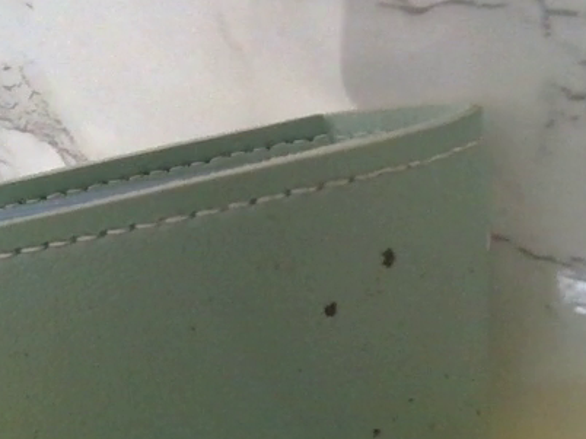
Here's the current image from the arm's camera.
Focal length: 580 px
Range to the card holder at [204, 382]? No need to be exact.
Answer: 6 centimetres.
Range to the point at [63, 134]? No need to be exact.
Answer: 12 centimetres.
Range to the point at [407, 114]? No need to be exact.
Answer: 7 centimetres.
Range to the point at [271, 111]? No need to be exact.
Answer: 9 centimetres.
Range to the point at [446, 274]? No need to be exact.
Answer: 6 centimetres.
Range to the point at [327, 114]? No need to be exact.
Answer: 8 centimetres.
